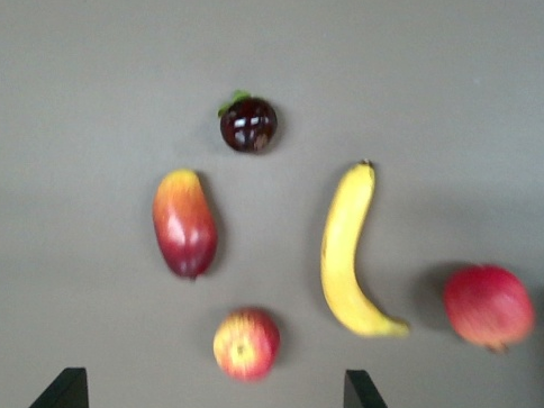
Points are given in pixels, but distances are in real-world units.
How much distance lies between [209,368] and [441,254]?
11.84 inches

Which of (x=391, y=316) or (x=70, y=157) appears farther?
(x=70, y=157)

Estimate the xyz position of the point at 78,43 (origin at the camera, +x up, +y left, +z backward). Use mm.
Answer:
(193, 233, -517)

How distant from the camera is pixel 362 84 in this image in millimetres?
480

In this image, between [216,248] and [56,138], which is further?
[56,138]

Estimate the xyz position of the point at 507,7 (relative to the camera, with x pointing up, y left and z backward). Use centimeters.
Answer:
(19.5, -23.4, -45.8)

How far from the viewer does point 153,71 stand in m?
0.507

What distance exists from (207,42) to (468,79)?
28.1cm

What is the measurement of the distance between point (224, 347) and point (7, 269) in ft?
1.059

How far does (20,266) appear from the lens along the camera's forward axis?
0.546m

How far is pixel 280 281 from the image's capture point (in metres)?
0.505

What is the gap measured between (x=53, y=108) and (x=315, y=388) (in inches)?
18.33

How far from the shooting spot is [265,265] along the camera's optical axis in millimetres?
506

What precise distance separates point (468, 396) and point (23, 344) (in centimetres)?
55.8

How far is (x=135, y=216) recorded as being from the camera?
1.713 ft

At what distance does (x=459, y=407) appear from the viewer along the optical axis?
0.486 metres

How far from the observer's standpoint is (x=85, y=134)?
1.716 ft

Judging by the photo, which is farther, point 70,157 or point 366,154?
point 70,157

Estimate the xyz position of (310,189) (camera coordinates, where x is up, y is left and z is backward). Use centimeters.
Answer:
(1.6, -4.3, -49.4)

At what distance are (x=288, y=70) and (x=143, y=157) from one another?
0.196m

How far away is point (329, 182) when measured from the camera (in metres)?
0.491
